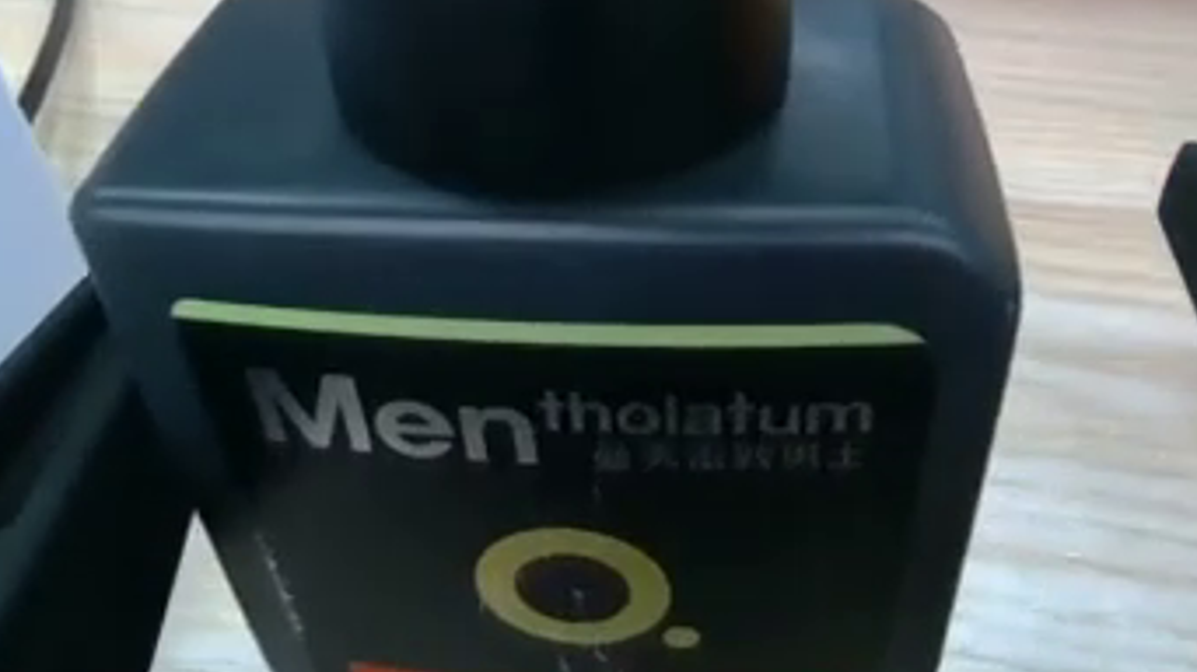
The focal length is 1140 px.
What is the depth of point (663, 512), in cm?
7.8
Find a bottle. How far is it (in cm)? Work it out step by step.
Pixel: (544, 204)
Endpoints: (123, 128), (1009, 238)
Size in the image = √((1009 - 123)² + (238 - 128)²) = 893 px
Physical size ≈ 5.8 cm
Depth = focal length · physical size / size in the image = 1140 · 5.8 / 893 = 7.4 cm
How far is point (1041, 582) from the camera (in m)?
0.160
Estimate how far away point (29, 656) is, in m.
0.070
